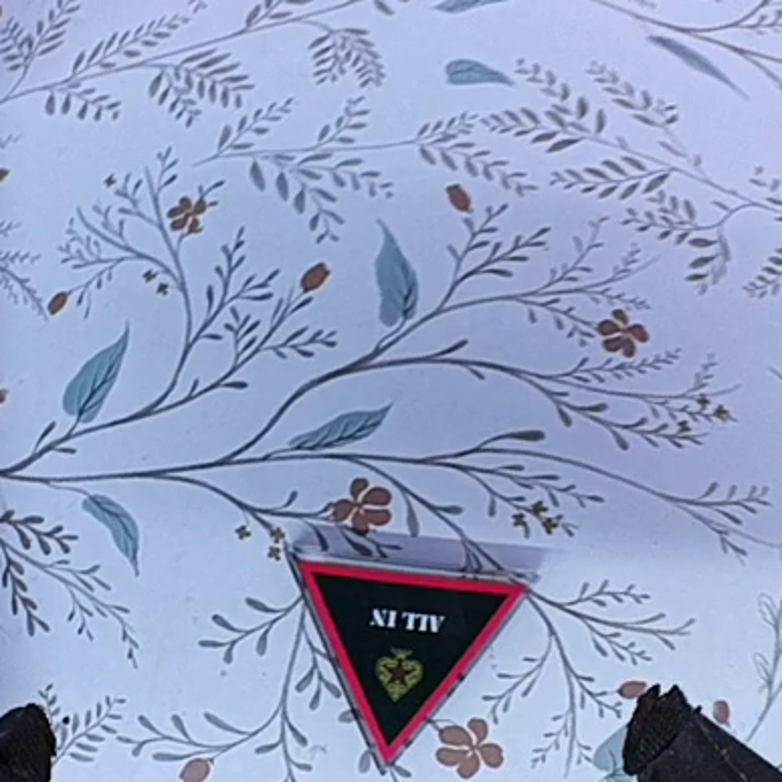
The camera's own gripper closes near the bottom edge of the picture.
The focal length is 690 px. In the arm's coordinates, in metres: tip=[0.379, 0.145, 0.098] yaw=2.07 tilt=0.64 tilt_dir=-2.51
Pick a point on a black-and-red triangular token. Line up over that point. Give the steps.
Black-and-red triangular token: pixel (405, 633)
Going straight down, the gripper lands at: (374, 657)
Error right in the image: about 0.008 m
Error up in the image: about 0.007 m
Image right, in the arm's axes = (cos(yaw), sin(yaw)) = (cos(2.07), sin(2.07)) = (-0.479, 0.878)
Image up, in the arm's axes = (-sin(yaw), cos(yaw)) = (-0.878, -0.479)
Move = error right * image right + error up * image up = 0.008 * (-0.479, 0.878) + 0.007 * (-0.878, -0.479) = (-0.010, 0.004) m
Goal = tip + move = (0.379, 0.145) + (-0.010, 0.004) = (0.369, 0.149) m
Distance to move = sqrt((-0.010)^2 + 0.004^2) = 0.011 m
Lined up before the move (within 0.02 m)? 0.011 < 0.02, so yes
